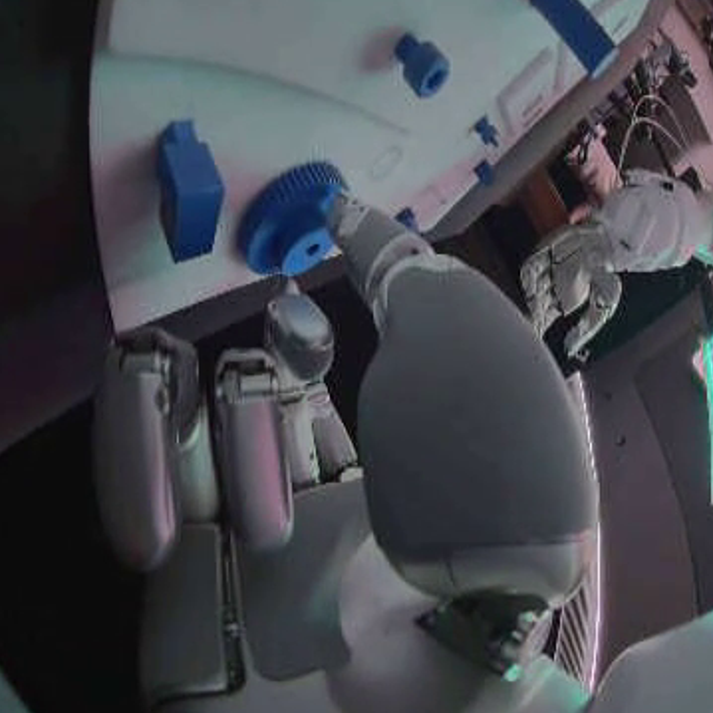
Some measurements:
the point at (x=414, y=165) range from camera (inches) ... 6.7
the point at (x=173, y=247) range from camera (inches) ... 2.4
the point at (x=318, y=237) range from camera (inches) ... 4.8
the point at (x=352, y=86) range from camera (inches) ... 2.7
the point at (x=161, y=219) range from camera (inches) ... 2.6
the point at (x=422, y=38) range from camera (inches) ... 2.6
